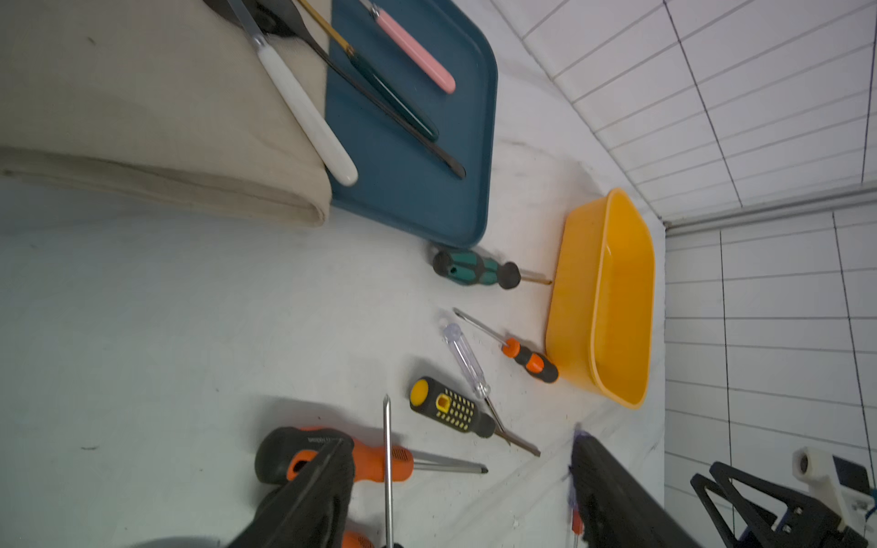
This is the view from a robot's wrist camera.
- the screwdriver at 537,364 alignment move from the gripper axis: right: 8.9 cm, down: 13.9 cm
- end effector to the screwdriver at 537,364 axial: 19.1 cm
